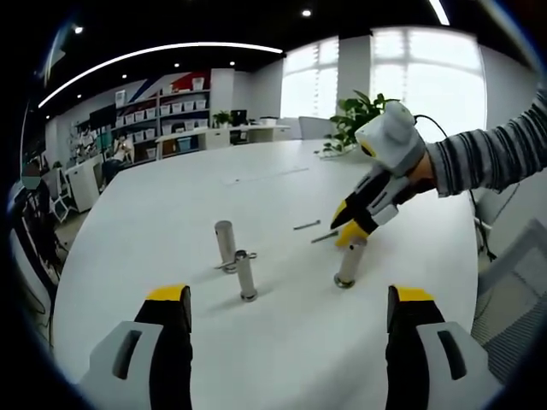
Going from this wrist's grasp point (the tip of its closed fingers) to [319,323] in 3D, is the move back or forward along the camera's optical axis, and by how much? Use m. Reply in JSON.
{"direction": "forward", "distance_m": 0.037}

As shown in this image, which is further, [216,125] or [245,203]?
[216,125]

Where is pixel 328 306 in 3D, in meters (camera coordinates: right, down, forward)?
(0.047, 0.104, 0.171)

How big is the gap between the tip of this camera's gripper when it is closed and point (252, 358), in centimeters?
7.8

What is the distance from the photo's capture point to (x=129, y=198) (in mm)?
372

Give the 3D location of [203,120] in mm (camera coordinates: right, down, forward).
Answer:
(-2210, -2449, 4162)

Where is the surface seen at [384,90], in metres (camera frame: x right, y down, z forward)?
(1.439, -1.731, 1.907)

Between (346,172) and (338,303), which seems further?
(346,172)

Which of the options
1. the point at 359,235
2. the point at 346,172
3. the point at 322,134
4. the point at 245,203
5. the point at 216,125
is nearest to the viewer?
the point at 359,235

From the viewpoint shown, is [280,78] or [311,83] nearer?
[311,83]

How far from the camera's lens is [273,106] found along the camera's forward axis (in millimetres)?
4239

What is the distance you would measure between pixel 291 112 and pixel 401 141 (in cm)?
419.6

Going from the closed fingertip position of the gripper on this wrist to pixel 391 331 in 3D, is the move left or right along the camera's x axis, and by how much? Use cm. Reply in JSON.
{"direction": "right", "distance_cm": 5.2}

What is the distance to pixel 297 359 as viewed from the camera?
0.12 meters

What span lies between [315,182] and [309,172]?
8.8 cm

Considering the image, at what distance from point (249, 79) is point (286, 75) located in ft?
5.80

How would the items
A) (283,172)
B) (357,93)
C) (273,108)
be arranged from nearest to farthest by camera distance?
(283,172) < (357,93) < (273,108)

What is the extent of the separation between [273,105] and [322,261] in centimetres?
490.4

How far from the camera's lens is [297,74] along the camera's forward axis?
3243 mm

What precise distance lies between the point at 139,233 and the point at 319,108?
3.61 m

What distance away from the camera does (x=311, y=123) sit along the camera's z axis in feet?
4.52

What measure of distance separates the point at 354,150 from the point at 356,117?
0.19m

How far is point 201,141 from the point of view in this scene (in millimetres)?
2871

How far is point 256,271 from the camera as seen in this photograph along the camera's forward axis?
0.21 meters

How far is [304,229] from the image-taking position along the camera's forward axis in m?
0.30

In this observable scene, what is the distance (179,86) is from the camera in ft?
11.59

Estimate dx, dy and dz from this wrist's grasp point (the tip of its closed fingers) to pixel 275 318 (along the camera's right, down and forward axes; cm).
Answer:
(-1.3, 5.0, 4.2)
